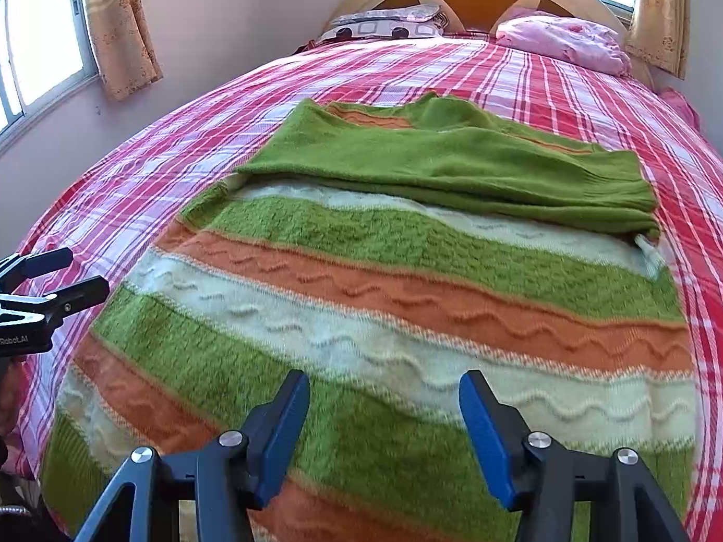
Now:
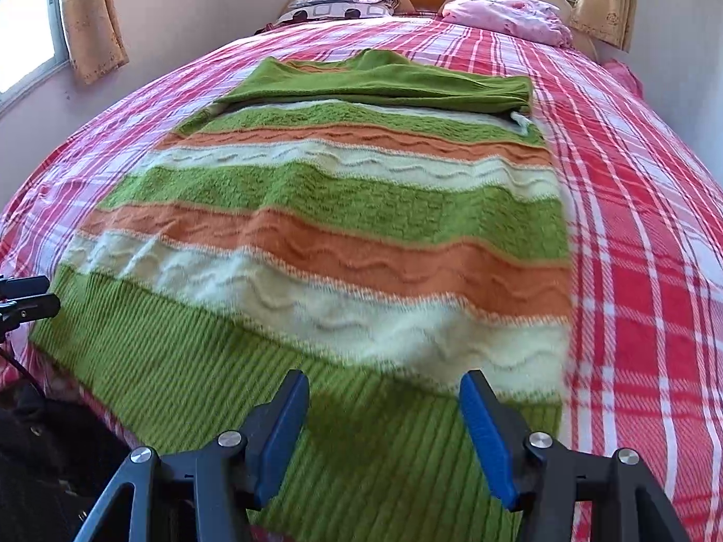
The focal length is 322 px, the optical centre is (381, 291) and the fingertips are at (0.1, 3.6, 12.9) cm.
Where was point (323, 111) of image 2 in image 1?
[385, 230]
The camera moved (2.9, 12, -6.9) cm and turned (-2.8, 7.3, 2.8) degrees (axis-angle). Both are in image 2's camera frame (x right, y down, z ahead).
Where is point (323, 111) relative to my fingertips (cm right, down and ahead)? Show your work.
Match in image 1: (385, 230)
Lens distortion: too large to triangulate
Depth ≈ 26.3 cm
Right of the camera ≈ -5.4 cm
Down from the camera ≈ -16.8 cm
From the fingertips = (right, down, depth) - fingertips = (-5.4, -16.8, 26.3) - (0.1, 3.6, 12.9) = (-5.5, -20.4, 13.4) cm
Between the fingers? no
